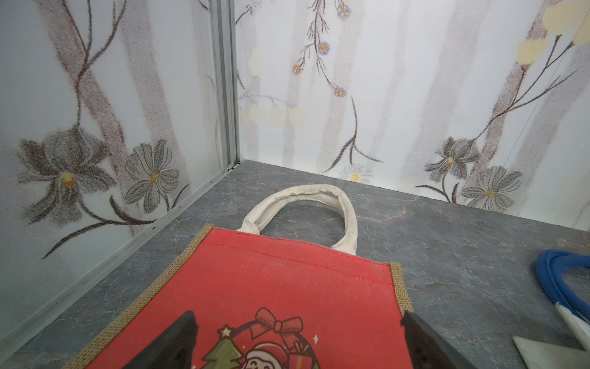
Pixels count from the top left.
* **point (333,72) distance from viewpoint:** 407 mm
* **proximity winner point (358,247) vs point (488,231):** point (358,247)
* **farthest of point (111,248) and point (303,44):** point (303,44)
